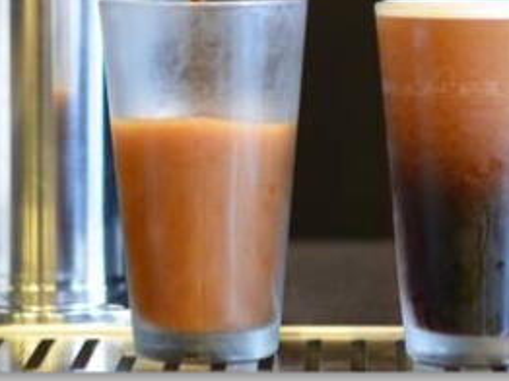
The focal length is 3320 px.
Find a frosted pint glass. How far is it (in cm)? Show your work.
Pixel: (203, 166)
Endpoints: (203, 2), (206, 360)
Size in pixels = √((206 - 203)² + (360 - 2)²) = 358 px
Actual size ≈ 14.8 cm
Depth = focal length · actual size / size in pixels = 3320 · 14.8 / 358 = 137.3 cm
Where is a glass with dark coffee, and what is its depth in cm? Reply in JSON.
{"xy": [480, 170], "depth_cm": 136.5}
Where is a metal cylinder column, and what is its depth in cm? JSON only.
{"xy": [35, 4], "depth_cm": 153.0}
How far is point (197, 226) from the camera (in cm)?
137.6
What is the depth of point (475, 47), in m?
1.357
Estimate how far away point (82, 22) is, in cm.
153.1
